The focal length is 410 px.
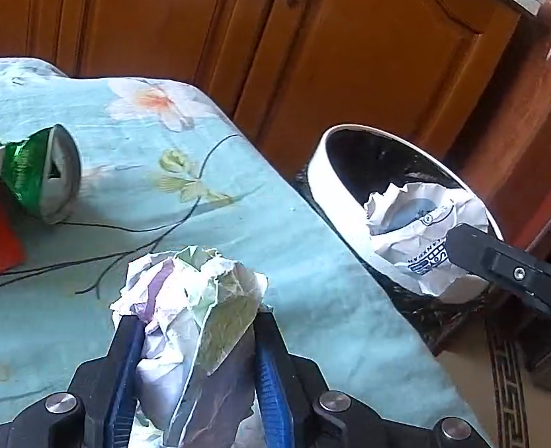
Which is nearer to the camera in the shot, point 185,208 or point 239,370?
point 239,370

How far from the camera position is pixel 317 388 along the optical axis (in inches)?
3.50

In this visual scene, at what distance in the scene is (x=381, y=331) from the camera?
9.94 inches

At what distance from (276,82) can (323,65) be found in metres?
0.106

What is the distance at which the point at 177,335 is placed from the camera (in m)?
0.099

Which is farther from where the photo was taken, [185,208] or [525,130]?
[525,130]

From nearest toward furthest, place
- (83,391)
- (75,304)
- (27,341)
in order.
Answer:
(83,391) → (27,341) → (75,304)

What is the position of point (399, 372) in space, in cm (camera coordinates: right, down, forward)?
(7.8, 8.8, 23.2)

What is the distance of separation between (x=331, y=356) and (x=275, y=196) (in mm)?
147

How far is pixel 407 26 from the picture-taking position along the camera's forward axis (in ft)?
2.337

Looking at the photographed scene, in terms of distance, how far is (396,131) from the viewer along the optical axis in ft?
2.817

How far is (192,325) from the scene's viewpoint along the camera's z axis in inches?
3.95

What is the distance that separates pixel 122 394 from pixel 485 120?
3.219 ft

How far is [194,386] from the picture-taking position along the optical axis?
3.79 inches

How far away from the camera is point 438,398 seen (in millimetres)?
225

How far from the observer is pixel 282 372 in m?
0.092

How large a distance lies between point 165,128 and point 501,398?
1.167 metres

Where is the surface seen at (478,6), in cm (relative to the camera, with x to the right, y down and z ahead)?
(41.5, -40.7, 65.1)

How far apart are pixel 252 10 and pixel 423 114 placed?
0.408 meters

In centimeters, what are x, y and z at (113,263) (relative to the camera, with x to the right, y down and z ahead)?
(-9.3, 2.3, 22.5)

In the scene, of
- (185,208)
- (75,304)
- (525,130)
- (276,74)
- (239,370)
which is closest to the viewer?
(239,370)

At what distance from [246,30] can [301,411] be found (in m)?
0.818

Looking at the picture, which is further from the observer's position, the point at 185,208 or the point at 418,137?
the point at 418,137
